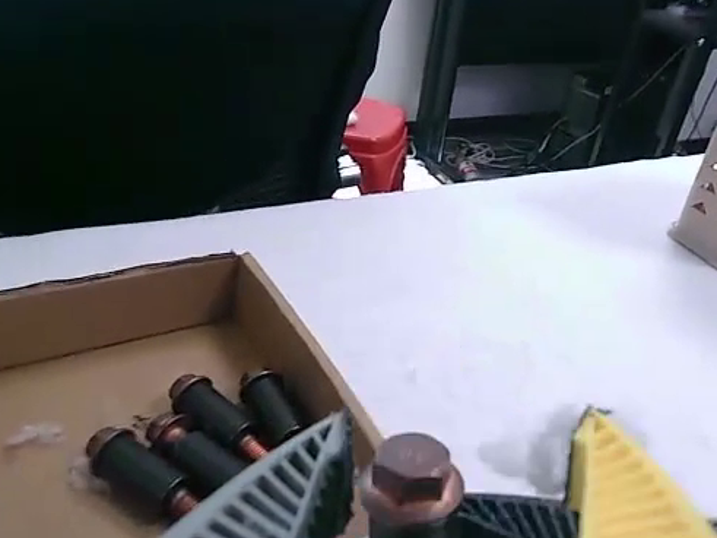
What's the as-the-crow-flies distance from the spot at pixel (511, 442) to the spot at pixel (542, 13) in millimeters? Digits only. 2343
what is distance of the tabletop located at (536, 285) to the camera
(in millimeters) Digits only. 382
camera to the spot at pixel (435, 13) distance pls
(in millimeters) Digits only. 2238
In this picture, how far from the camera is the spot at pixel (649, 522) in millimeters? Digits only. 90
